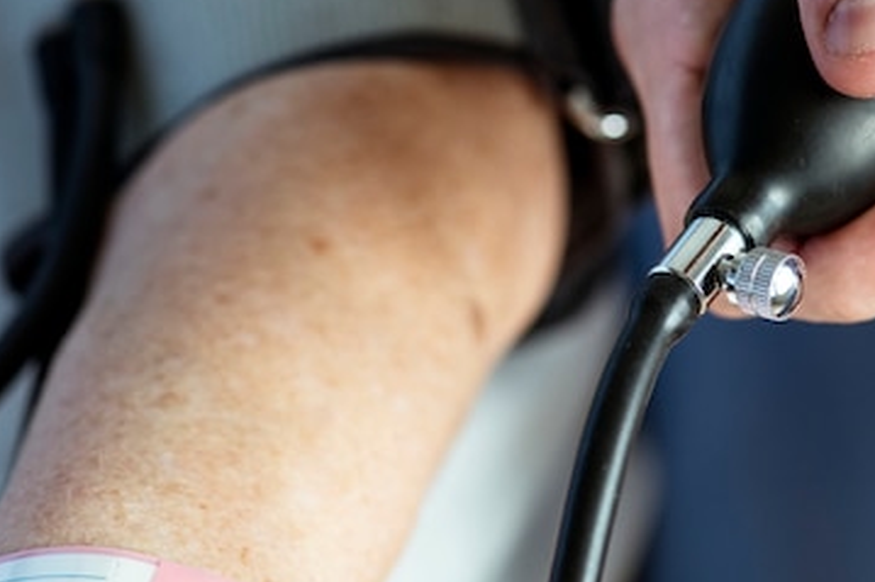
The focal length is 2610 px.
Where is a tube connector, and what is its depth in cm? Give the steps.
Pixel: (734, 269)
Opposite edges: (671, 244), (800, 298)
Span in the image = √((800 − 671)² + (298 − 244)²) = 140 px
True span ≈ 2.7 cm
Depth = focal length × true span / span in the image = 2610 × 2.7 / 140 = 50.3 cm
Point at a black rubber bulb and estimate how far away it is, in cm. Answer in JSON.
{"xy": [829, 130], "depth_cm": 51.1}
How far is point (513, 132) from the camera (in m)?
0.631
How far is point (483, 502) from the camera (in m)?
0.644
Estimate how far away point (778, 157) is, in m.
0.508
